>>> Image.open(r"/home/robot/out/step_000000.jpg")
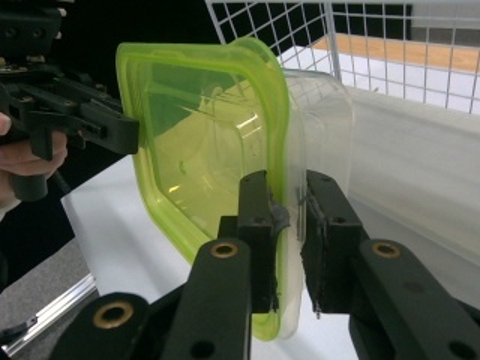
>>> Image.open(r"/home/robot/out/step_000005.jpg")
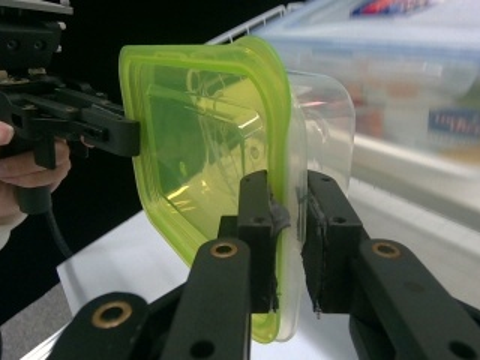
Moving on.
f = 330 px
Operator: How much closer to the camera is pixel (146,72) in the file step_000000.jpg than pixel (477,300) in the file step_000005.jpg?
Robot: 0.097 meters
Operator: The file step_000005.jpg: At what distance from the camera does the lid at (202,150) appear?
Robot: 0.181 meters
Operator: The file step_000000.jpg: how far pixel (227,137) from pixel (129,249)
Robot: 0.264 meters
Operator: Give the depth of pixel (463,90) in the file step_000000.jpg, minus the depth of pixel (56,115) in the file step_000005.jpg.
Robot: 0.144 meters
